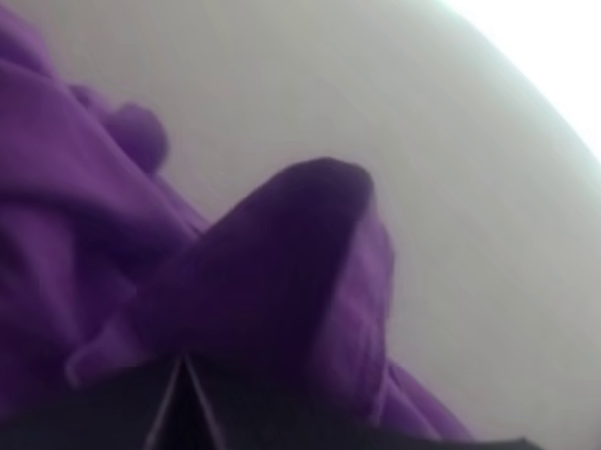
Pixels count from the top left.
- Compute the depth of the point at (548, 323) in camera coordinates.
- Roughly 23.7 cm.
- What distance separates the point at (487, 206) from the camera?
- 26.0 cm or so.
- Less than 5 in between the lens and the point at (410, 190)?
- no
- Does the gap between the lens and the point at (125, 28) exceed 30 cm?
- no
